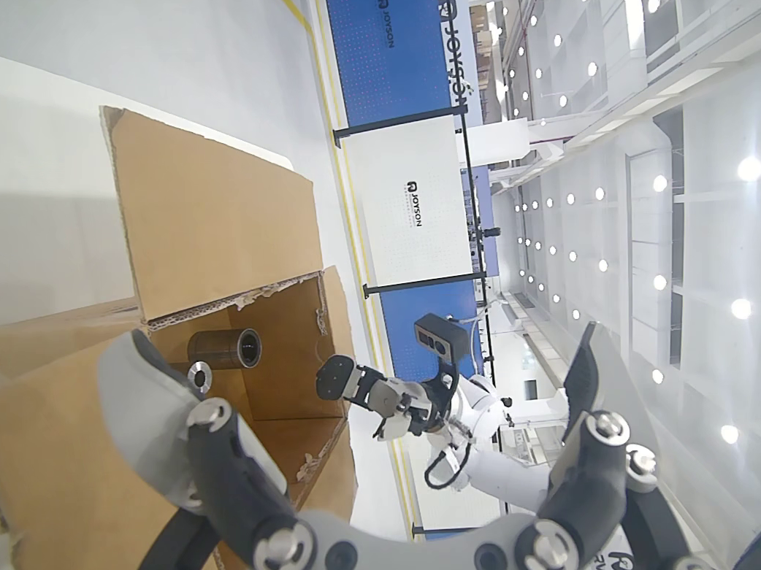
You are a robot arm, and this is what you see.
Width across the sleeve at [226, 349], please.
About 5.2 centimetres across.
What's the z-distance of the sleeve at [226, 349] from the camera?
The depth is 43.1 centimetres.
